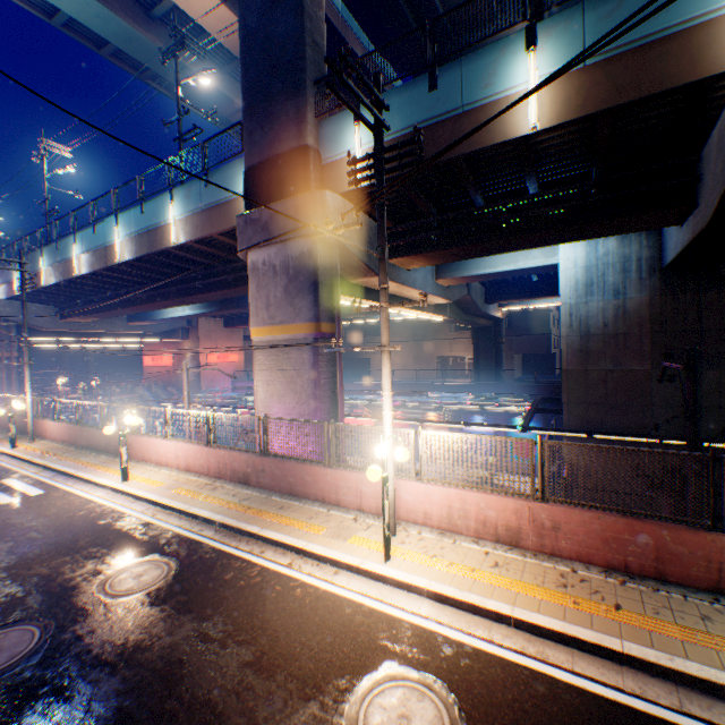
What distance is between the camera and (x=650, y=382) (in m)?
14.9

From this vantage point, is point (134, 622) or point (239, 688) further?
point (134, 622)

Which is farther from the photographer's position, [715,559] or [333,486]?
[333,486]

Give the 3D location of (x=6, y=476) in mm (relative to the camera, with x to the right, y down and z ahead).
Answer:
(-13698, 4377, 13938)

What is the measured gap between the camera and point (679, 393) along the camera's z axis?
14453mm

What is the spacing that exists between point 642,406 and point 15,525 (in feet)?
71.3

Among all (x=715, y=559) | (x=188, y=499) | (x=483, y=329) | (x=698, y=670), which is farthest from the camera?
(x=483, y=329)

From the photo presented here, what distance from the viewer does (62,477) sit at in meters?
13.5

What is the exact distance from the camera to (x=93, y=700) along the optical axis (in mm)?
4559

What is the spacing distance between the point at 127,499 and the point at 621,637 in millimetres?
12450

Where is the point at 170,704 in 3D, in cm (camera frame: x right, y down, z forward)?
(-237, 422, 448)

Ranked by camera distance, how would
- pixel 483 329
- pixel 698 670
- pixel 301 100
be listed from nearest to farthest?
pixel 698 670
pixel 301 100
pixel 483 329

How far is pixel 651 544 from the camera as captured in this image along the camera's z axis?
6145 millimetres

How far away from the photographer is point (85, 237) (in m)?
21.2

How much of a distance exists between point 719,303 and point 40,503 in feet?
80.2

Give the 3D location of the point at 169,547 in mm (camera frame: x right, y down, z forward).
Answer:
(-4375, 4195, 8211)

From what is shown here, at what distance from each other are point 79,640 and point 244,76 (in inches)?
646

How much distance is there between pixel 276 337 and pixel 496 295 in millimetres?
21361

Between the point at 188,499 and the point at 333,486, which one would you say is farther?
the point at 188,499

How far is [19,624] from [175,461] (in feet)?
24.8

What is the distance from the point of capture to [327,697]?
14.8 feet

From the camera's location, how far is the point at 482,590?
6.06m

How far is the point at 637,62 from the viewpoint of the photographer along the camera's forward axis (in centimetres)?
784
